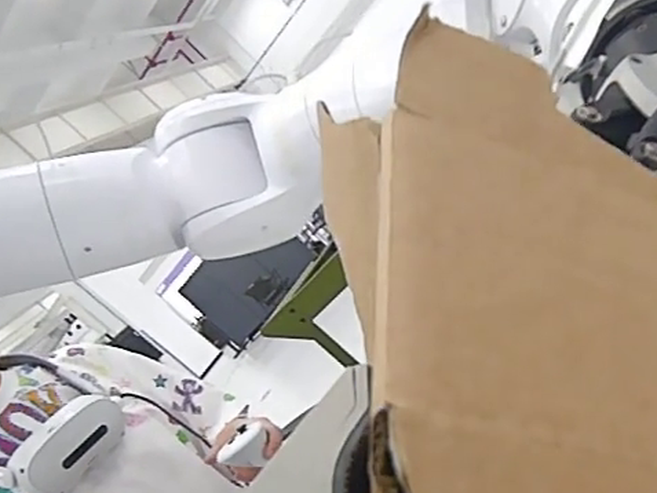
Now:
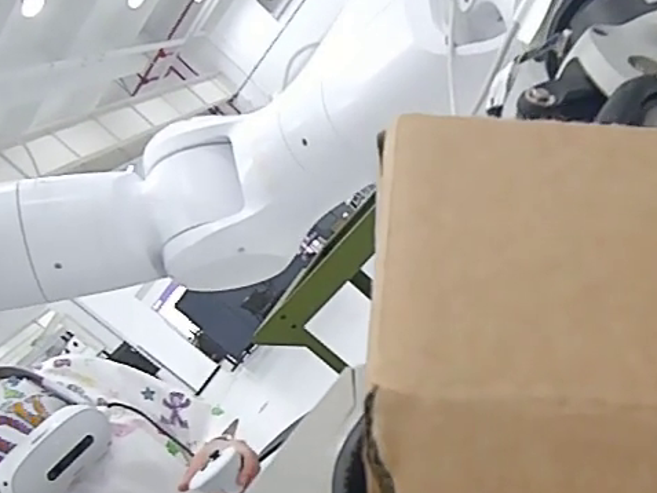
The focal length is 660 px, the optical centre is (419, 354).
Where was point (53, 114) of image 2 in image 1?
[60, 96]
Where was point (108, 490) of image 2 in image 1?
[120, 479]
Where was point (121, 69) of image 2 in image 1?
[130, 51]
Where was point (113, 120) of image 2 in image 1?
[120, 103]
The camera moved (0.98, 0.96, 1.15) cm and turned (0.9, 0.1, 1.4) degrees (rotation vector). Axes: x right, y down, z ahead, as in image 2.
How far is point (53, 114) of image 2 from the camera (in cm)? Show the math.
Match in image 1: (60, 96)
Lens distortion: too large to triangulate
Depth ≈ 608.2 cm
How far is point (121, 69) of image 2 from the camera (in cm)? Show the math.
Match in image 1: (130, 51)
Lens distortion: small
With the camera's turn undone = (130, 51) rotated by (-0.9, -0.1, -1.4) degrees = (123, 70)
Parallax in x = 123 - 121 = 2 px, too small to triangulate
Depth ≈ 629.1 cm
